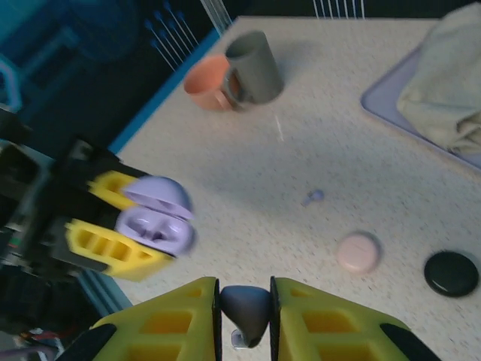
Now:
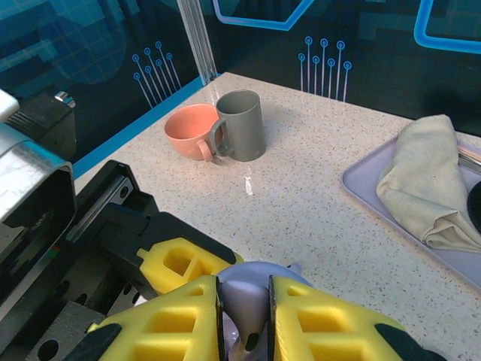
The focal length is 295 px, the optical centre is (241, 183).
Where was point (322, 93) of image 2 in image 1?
[338, 14]
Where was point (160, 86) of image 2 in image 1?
[178, 47]
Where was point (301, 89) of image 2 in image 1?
[316, 14]
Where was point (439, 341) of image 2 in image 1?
[462, 242]
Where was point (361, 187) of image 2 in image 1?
[383, 106]
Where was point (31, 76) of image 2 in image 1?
[62, 65]
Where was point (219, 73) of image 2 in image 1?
[233, 20]
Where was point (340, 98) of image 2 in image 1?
[358, 15]
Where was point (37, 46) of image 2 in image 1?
[60, 35]
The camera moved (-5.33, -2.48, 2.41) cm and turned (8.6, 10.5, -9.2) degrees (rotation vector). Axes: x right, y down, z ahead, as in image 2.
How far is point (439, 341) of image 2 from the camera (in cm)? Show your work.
Match in image 1: (462, 242)
Lens distortion: small
Without the rotation = (462, 242) rotated by (-8.6, -10.5, 9.2) degrees = (381, 310)
Disparity in x = 381 - 439 = -58 px
Pixels from centre = 381 - 241 = 140 px
Depth = (focal length · move right - pixels from centre · move ahead) / disparity = (295 · (-5.33) - 140 · 2.41) / (-58) = (-1572.35 - 337.4) / (-58) = -1909.75 / (-58) = 32.9 cm
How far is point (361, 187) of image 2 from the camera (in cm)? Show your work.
Match in image 1: (383, 106)
Lens distortion: small
Without the rotation = (383, 106) rotated by (-8.6, -10.5, 9.2) degrees = (325, 173)
Disparity in x = 325 - 361 = -36 px
Pixels from centre = 325 - 241 = 84 px
Depth = (focal length · move right - pixels from centre · move ahead) / disparity = (295 · (-5.33) - 84 · 2.41) / (-36) = (-1572.35 - 202.44) / (-36) = -1774.79 / (-36) = 49.3 cm
